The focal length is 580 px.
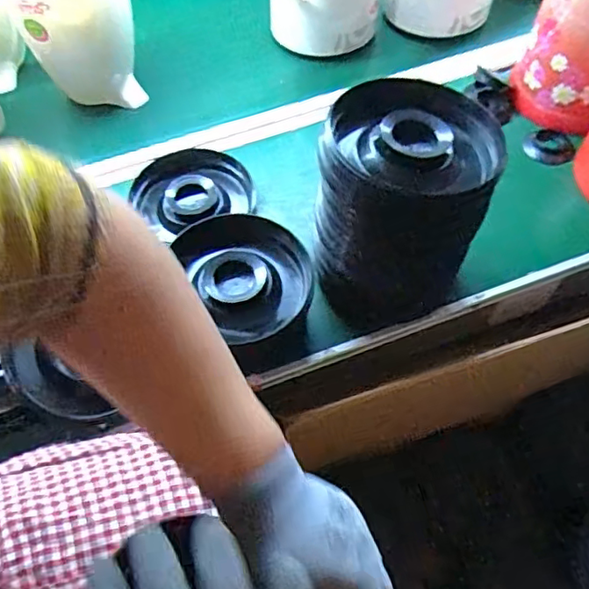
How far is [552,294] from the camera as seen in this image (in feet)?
2.625

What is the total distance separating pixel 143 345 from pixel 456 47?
2.547ft

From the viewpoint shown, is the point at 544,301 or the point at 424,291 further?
the point at 544,301

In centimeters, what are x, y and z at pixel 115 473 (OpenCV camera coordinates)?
(-14.6, 14.6, 46.3)

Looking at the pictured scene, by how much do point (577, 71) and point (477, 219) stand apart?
31.5 cm

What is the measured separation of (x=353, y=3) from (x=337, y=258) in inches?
19.89

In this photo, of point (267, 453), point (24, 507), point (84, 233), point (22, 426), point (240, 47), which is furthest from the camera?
point (240, 47)

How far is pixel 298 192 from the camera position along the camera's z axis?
0.732m

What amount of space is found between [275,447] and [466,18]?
2.639 ft

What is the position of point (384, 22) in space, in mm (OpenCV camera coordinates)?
(136, -419, 894)

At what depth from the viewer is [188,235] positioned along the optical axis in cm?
60.4

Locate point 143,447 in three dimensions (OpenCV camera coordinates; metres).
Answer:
(-0.128, 0.129, 0.483)

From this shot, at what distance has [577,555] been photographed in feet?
2.568

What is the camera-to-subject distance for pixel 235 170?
73.0 centimetres

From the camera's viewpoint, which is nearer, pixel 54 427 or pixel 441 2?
pixel 54 427

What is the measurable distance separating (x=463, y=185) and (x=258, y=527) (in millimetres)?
356

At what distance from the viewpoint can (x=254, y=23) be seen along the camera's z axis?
1.068 meters

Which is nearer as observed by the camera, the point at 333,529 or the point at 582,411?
the point at 333,529

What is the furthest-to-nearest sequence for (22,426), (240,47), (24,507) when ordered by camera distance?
(240,47), (22,426), (24,507)

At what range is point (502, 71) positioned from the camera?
0.854 m

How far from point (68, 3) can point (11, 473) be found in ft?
1.733

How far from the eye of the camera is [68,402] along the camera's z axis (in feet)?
1.812

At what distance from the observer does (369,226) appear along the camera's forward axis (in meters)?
0.566
